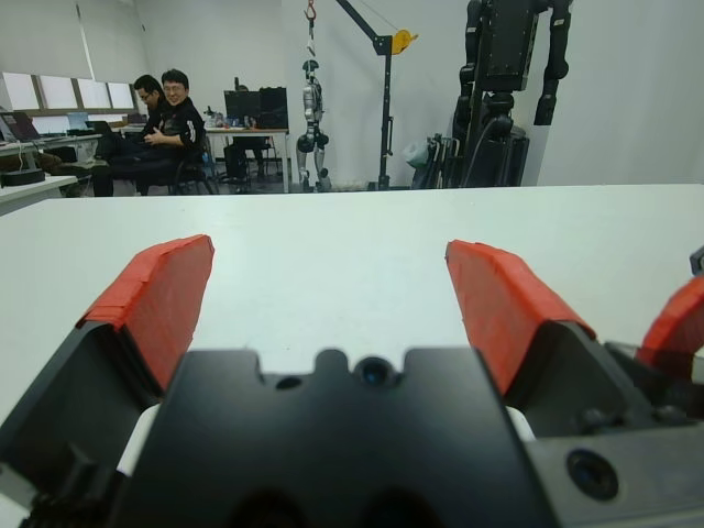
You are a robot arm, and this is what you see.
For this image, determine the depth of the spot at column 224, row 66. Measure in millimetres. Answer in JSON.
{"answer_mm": 3612}
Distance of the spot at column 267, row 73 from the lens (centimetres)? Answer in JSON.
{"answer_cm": 353.3}
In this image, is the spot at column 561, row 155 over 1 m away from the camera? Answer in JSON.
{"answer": true}
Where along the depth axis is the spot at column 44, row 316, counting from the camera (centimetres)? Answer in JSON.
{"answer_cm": 27.0}
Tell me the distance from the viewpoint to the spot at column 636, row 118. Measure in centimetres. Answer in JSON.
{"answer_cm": 212.0}
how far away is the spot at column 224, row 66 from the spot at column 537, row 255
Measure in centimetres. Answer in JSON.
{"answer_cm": 419.0}
